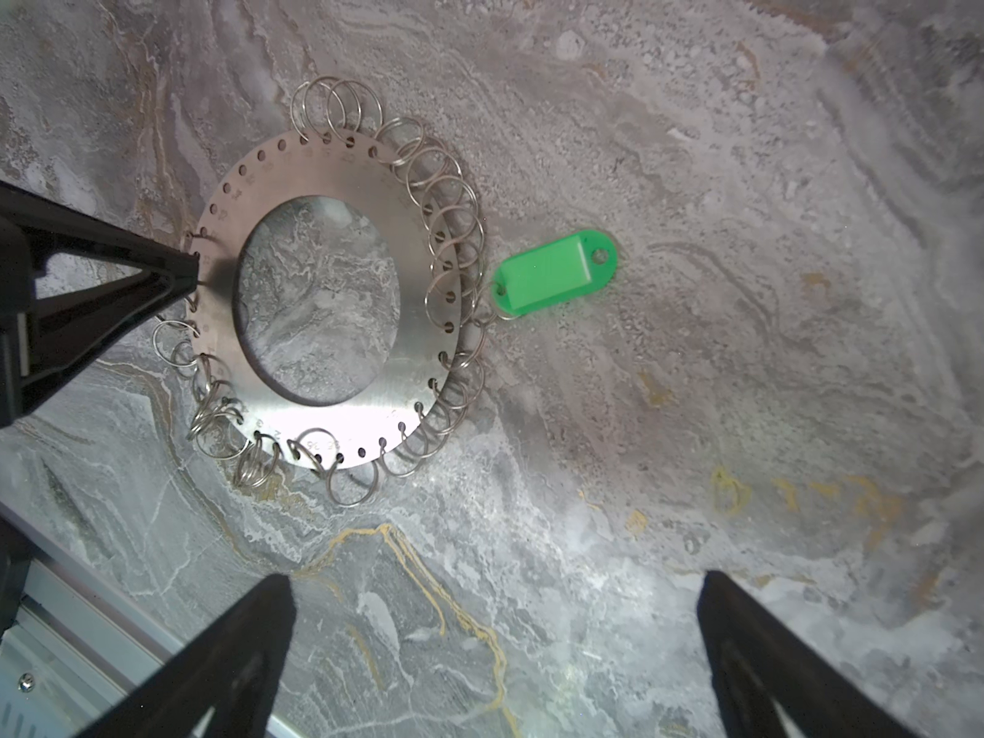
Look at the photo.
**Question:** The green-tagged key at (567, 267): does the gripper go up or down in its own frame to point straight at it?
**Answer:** Up.

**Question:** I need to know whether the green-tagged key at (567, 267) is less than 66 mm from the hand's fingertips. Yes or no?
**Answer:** No.

